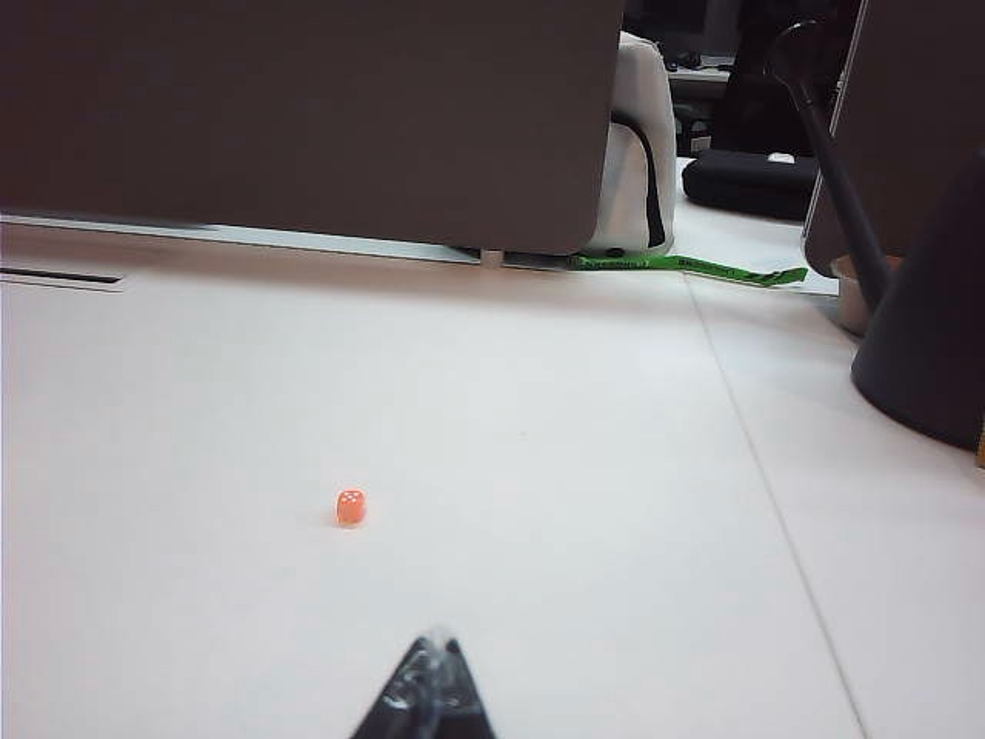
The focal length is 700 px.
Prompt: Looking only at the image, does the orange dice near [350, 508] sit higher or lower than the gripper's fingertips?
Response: In the image, the orange dice near [350, 508] appears higher than the gripper's fingertips.

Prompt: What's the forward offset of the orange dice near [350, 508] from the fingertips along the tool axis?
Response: Looks like 199 mm.

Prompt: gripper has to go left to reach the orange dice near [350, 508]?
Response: Yes

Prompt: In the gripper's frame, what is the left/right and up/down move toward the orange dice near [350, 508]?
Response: Go 71 mm to the left and 163 mm down.

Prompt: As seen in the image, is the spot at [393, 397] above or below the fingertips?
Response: The spot at [393, 397] appears above the fingertips in the image.

